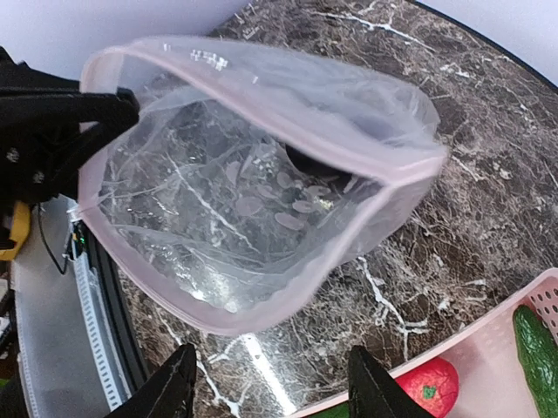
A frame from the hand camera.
### camera to the spot at [223, 380] distance pls
Report lengths in cm. Format: JSON
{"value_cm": 32.3}

### Which is closest to the camera between the spot at [507, 187] and the spot at [104, 100]? Format: JSON
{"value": "spot at [104, 100]"}

### I need to know if the spot at [27, 212] is closer than 32 centimeters to the camera. Format: JSON
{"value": false}

### What is the depth value of the spot at [14, 137], in cm? Format: JSON
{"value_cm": 9.1}

